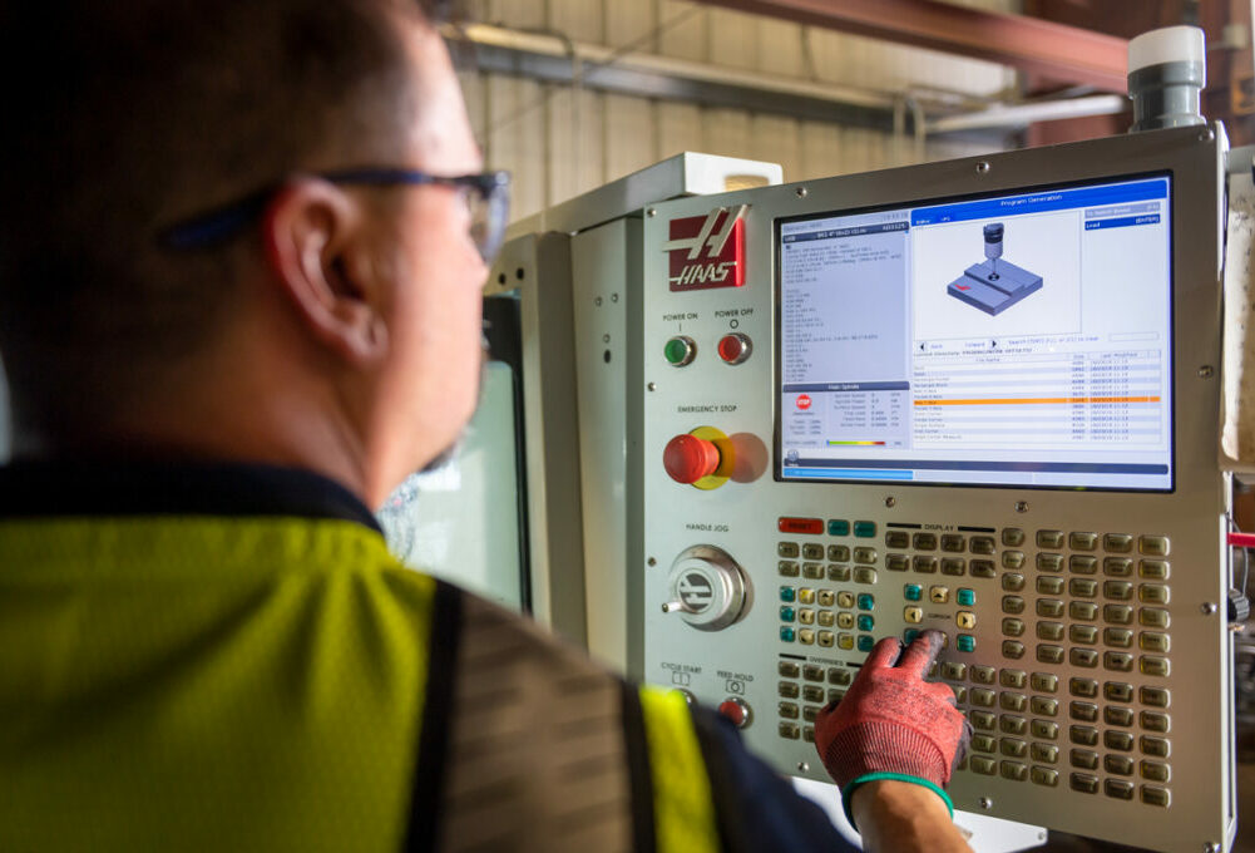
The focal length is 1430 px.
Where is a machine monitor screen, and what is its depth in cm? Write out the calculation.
Pixel: (983, 340)
Endpoints: (780, 359), (1171, 325)
Span in the image = √((1171 − 780)² + (359 − 325)²) = 392 px
Actual span ≈ 30.3 cm
Depth = focal length × actual span ÷ span in the image = 1430 × 30.3 ÷ 392 = 110.5 cm
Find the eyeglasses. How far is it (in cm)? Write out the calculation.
Pixel: (253, 205)
Endpoints: (158, 235), (507, 195)
Span in the image = √((507 − 158)² + (235 − 195)²) = 351 px
Actual span ≈ 18.5 cm
Depth = focal length × actual span ÷ span in the image = 1430 × 18.5 ÷ 351 = 75.4 cm
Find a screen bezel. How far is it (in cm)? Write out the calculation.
Pixel: (964, 198)
Endpoints: (772, 349), (1175, 304)
Span in the image = √((1175 − 772)² + (349 − 304)²) = 406 px
Actual span ≈ 33.9 cm
Depth = focal length × actual span ÷ span in the image = 1430 × 33.9 ÷ 406 = 119.4 cm
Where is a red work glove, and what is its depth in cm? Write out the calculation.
Pixel: (893, 721)
Endpoints: (843, 799), (943, 636)
Span in the image = √((943 − 843)² + (799 − 636)²) = 191 px
Actual span ≈ 13.9 cm
Depth = focal length × actual span ÷ span in the image = 1430 × 13.9 ÷ 191 = 104.1 cm
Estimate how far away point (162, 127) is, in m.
0.71
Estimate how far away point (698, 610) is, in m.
1.23
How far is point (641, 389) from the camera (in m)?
1.30
